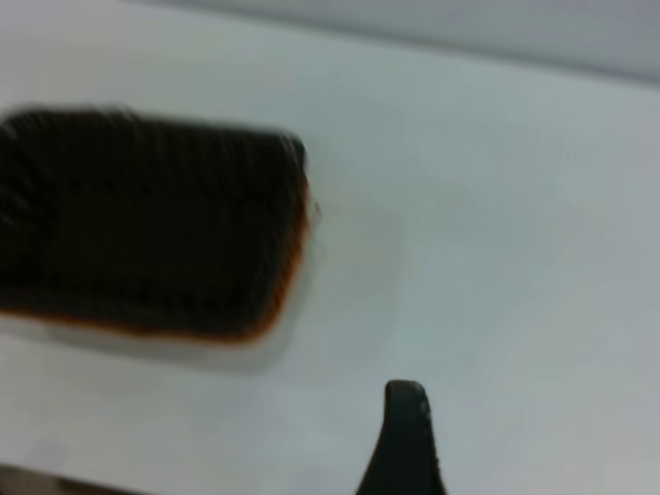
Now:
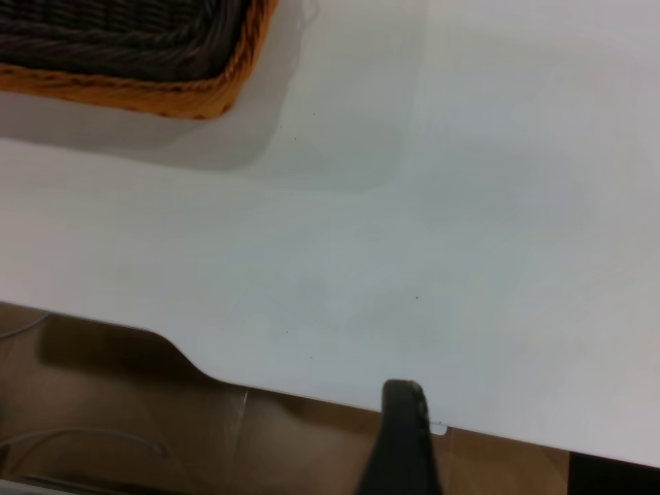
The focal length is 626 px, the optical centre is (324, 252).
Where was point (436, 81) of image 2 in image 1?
[405, 302]
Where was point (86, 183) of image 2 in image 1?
[139, 379]
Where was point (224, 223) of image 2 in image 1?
[243, 412]
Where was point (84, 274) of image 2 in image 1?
[134, 453]
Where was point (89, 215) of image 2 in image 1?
[140, 404]
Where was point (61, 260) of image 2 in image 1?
[117, 441]
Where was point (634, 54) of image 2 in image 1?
[554, 283]
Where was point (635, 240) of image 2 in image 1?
[556, 432]
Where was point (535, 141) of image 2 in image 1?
[480, 351]
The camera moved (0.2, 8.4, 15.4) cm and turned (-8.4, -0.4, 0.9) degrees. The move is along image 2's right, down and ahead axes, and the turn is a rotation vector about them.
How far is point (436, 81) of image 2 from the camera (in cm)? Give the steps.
Same point in image 1: (405, 302)
Lens distortion: small
Without the rotation = (405, 302) rotated by (8.4, 0.4, -0.9) degrees = (409, 209)
Shift in y = 209 - 81 = 128 px
Pixels from centre = 209 - 252 = -43 px
Depth = (focal length * move down - pixels from centre * move ahead) / shift = (626 * 8.4 - (-43) * 15.4) / 128 = (5258.4 - (-662.2)) / 128 = 5920.6 / 128 = 46.3 cm
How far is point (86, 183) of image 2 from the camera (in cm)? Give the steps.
Same point in image 1: (139, 379)
Lens distortion: small
Without the rotation = (139, 379) rotated by (8.4, 0.4, -0.9) degrees = (148, 288)
Shift in y = 288 - 183 = 105 px
Pixels from centre = 288 - 252 = 36 px
Depth = (focal length * move down - pixels from centre * move ahead) / shift = (626 * 8.4 - 36 * 15.4) / 105 = (5258.4 - 554.4) / 105 = 4704 / 105 = 44.8 cm
